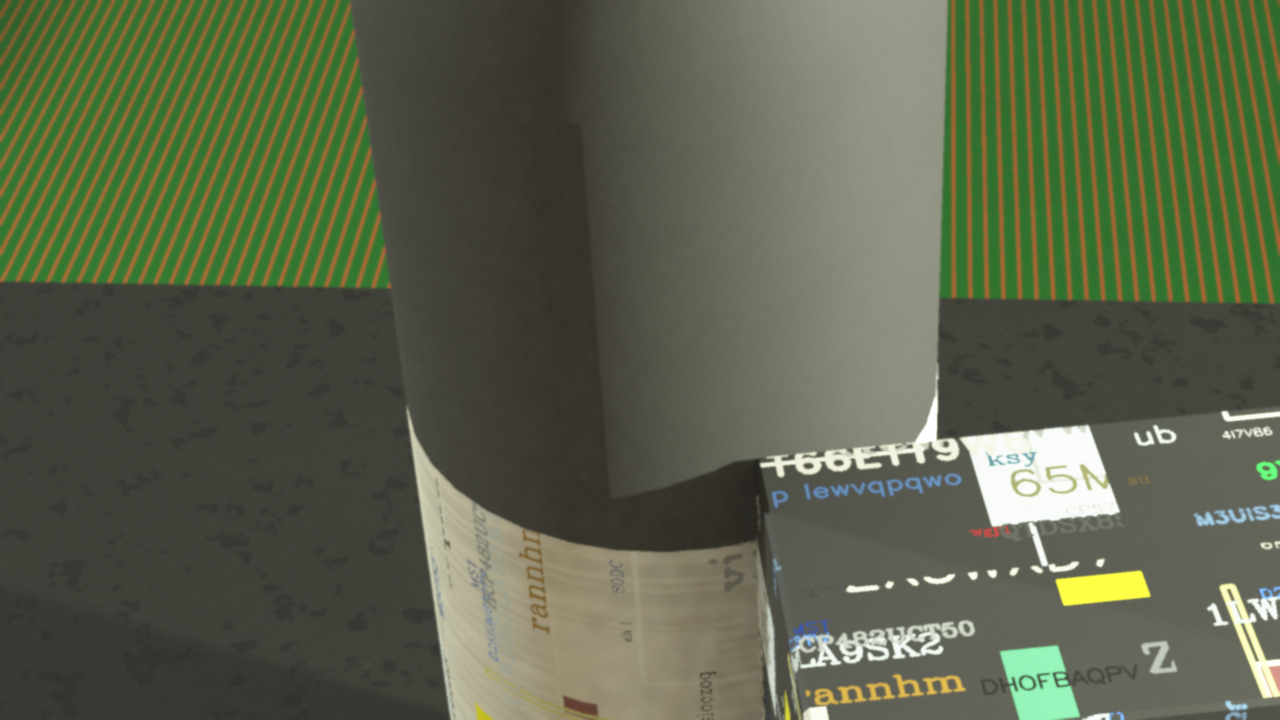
Is the spot at pixel (217, 154) at less than 400 cm from the camera?
=> yes
how far away is the spot at pixel (217, 154) from the spot at pixel (1022, 283)
Use a full sentence.
=> In the real scene, the spot at pixel (1022, 283) and the spot at pixel (217, 154) are separated by 71.7 cm, point to point.
Depth of the spot at pixel (730, 13) from the viewer? Use a full sentence.
=> Relative to the camera, the spot at pixel (730, 13) sits at a depth of 33.1 cm.
